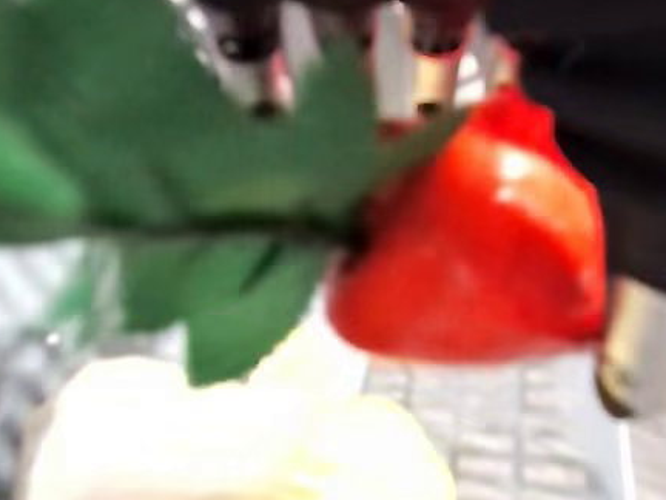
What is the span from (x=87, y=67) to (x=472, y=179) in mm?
85

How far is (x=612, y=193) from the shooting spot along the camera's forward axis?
0.06 m

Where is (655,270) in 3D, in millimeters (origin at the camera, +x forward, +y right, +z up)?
(67, 51, -3)

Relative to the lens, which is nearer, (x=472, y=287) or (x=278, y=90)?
(x=472, y=287)

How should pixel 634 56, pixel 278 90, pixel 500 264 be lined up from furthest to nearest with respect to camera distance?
1. pixel 278 90
2. pixel 500 264
3. pixel 634 56

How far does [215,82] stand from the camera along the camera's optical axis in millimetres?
112

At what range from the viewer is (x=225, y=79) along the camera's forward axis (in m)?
0.13

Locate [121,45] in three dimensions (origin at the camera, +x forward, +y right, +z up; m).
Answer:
(0.106, -0.043, 0.043)

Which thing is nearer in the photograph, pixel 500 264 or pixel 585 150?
pixel 585 150

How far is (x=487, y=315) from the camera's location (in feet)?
0.33

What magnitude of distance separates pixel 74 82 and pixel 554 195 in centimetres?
10.5

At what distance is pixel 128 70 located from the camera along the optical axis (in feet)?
0.36

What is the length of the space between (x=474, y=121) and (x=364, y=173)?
29mm

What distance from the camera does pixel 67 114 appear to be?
0.11 metres

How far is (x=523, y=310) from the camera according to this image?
0.10 metres

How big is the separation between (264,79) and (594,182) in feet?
0.33

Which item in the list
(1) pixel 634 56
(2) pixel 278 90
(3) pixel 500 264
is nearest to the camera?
(1) pixel 634 56

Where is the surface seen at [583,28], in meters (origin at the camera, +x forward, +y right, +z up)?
(0.050, 0.028, 0.025)

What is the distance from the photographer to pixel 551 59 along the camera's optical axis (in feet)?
0.20

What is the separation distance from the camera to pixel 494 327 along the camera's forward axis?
0.326 ft

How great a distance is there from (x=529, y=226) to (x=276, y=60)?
85 mm

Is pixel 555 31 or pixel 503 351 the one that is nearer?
pixel 555 31

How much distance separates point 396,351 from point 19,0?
0.10 meters
